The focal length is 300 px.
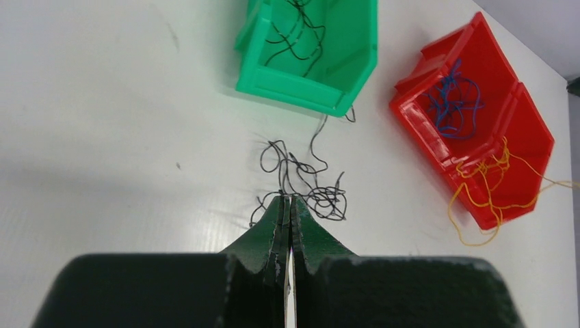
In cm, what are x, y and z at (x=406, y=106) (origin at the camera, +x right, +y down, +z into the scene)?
(13.6, -7.4, 35.7)

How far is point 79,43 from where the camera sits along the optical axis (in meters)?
0.24

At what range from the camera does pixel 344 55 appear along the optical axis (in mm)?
313

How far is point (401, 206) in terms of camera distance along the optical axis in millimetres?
386

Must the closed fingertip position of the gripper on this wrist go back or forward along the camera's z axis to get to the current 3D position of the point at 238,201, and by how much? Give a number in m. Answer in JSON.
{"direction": "forward", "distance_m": 0.135}

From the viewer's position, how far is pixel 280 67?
32.1 cm

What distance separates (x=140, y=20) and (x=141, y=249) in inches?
7.87

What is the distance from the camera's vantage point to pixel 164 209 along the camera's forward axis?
0.25 meters

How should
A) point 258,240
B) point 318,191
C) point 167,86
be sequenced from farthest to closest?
point 318,191 → point 167,86 → point 258,240

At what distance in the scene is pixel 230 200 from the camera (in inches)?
11.08

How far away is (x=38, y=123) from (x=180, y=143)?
0.10 meters

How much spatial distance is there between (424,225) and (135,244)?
1.143 ft

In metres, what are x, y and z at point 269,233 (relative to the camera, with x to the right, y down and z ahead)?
(-0.008, 0.021, 0.093)

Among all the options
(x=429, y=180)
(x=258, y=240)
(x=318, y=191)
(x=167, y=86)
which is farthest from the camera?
(x=429, y=180)

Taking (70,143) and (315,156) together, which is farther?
(315,156)

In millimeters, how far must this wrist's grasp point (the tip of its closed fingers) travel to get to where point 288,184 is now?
163

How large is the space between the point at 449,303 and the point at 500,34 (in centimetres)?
72.9

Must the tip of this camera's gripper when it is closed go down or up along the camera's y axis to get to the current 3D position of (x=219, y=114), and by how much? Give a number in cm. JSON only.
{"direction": "up", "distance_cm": 6.9}

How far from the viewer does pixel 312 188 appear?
0.33 m

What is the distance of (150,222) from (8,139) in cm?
11.4

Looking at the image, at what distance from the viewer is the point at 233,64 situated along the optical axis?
0.30 m

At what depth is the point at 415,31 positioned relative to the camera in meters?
0.45

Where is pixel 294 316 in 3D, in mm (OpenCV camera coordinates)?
(0, 29, 58)

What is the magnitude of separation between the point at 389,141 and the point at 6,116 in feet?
1.24

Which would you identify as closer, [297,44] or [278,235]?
[278,235]

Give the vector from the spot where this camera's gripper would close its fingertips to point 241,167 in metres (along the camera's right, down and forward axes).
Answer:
(-0.050, -0.019, 0.141)

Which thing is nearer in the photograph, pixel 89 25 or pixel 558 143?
pixel 89 25
